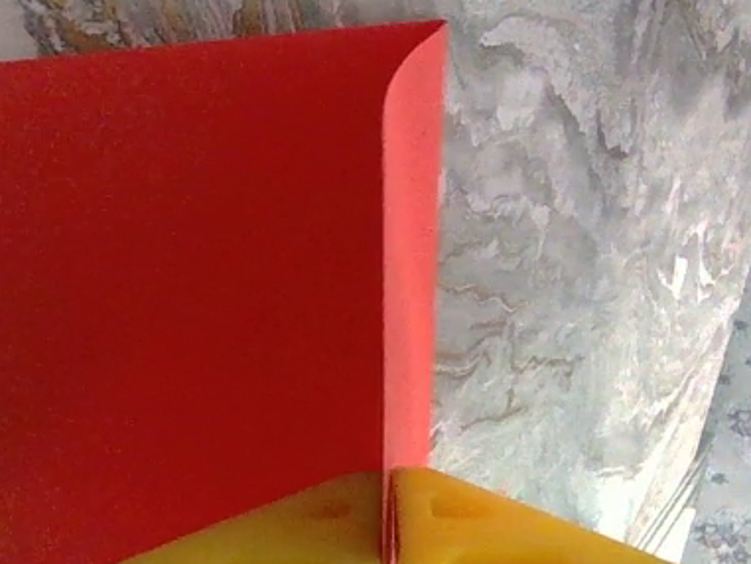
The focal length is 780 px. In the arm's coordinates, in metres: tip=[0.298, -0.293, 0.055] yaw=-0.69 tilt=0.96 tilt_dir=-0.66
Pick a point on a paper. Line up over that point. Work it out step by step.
Paper: at (172, 300)
Spot straight below the gripper: (161, 391)
Offset right in the picture ≈ -0.011 m
Offset up in the picture ≈ 0.027 m
Picture right, in the arm's axes = (cos(yaw), sin(yaw)) = (cos(-0.69), sin(-0.69)) = (0.771, -0.637)
Picture up, in the arm's axes = (-sin(yaw), cos(yaw)) = (0.637, 0.771)
Move = offset right × picture right + offset up × picture up = -0.011 × (0.771, -0.637) + 0.027 × (0.637, 0.771) = (0.009, 0.028) m
New position = tip + move = (0.298, -0.293) + (0.009, 0.028) = (0.307, -0.265) m
Length of the move = √(0.009² + 0.028²) = 0.029 m
Lined up to begin with (within 0.02 m)? 0.029 ≥ 0.02, so no
